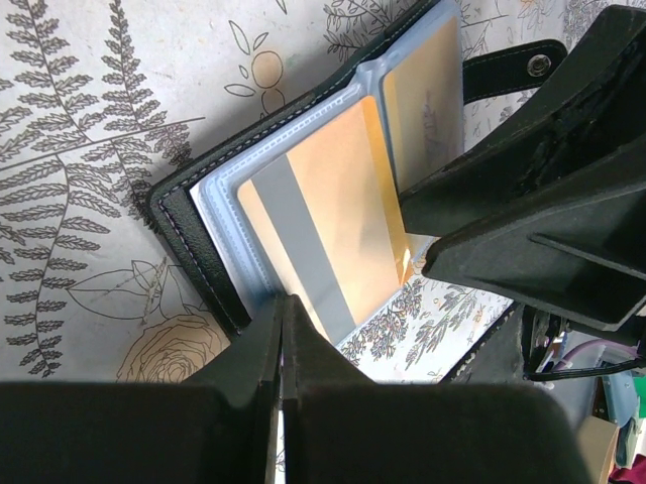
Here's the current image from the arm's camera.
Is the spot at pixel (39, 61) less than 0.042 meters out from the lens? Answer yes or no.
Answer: no
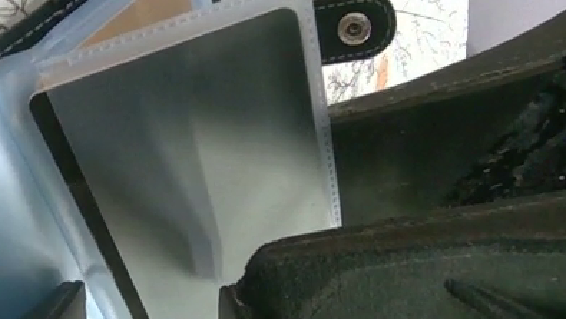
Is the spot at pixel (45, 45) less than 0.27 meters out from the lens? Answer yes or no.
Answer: yes
